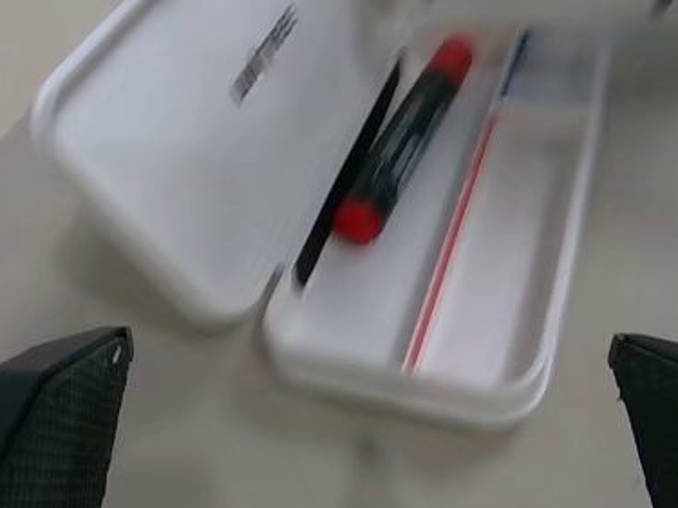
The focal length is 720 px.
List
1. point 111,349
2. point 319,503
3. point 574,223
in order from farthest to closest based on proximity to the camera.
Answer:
point 574,223 > point 319,503 > point 111,349

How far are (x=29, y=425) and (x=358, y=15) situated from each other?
26.0 cm

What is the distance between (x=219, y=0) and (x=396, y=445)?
149mm

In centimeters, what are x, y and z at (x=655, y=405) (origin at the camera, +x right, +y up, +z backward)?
(4.1, -2.0, -9.1)

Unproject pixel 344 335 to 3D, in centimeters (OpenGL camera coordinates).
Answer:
(0.2, -2.5, -22.2)

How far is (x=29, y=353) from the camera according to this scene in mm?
83

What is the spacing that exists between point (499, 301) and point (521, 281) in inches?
0.42

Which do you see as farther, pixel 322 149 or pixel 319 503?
pixel 322 149

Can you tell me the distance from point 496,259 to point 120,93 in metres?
0.126

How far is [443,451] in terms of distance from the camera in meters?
0.191

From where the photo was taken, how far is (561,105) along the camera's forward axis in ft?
0.940

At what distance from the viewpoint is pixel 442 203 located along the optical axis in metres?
0.259

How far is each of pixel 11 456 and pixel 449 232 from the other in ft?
0.652

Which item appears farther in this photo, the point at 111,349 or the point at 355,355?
the point at 355,355

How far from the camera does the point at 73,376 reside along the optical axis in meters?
0.078

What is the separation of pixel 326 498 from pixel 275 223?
0.098m

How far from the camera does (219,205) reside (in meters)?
0.227

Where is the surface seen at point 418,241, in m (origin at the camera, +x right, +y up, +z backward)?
(0.027, 0.004, -0.247)

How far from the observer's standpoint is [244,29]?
0.791 feet

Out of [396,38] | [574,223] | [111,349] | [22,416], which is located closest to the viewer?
[22,416]

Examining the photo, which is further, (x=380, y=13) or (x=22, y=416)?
(x=380, y=13)

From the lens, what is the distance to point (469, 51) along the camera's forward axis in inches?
12.42

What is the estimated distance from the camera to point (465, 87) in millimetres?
308
